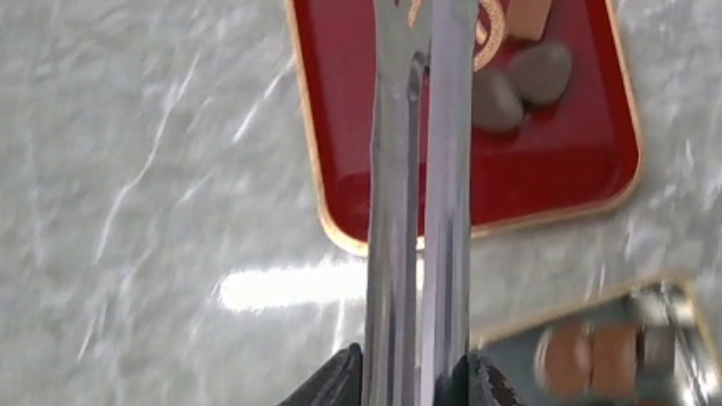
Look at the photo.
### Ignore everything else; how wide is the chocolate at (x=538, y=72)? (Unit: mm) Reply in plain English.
The estimated width of the chocolate at (x=538, y=72) is 32 millimeters.

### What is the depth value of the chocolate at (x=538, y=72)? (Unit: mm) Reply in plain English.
The estimated depth of the chocolate at (x=538, y=72) from the camera is 334 millimeters.

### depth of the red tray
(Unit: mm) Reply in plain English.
In this image, the depth of the red tray is roughly 350 millimeters.

